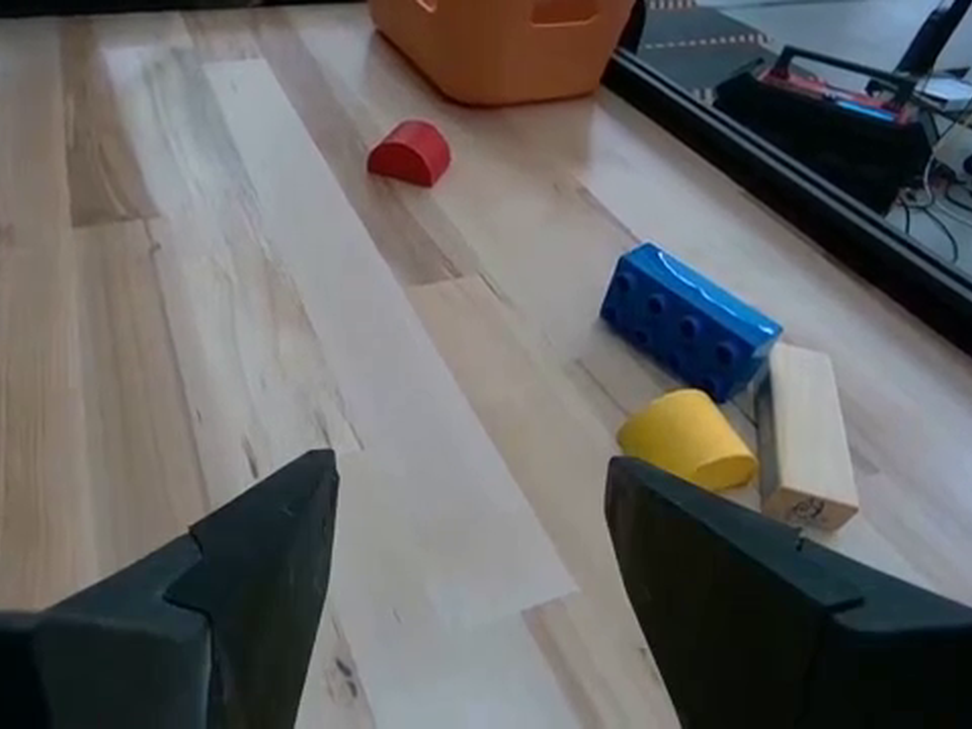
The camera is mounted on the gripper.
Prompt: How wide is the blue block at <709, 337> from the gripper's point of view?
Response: 3.6 cm

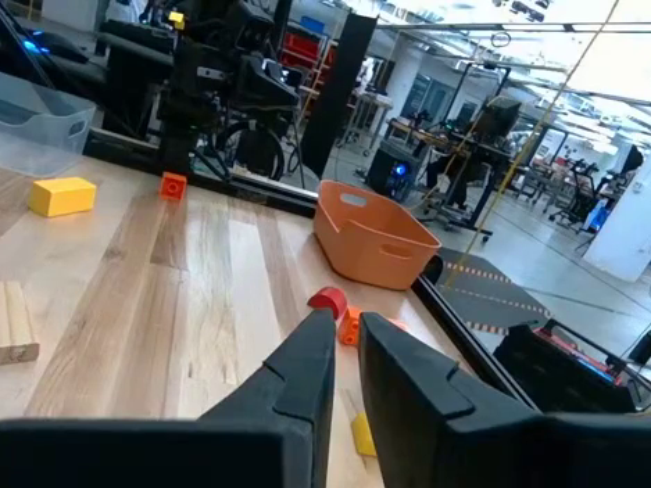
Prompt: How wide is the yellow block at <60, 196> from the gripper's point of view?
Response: 3.7 cm

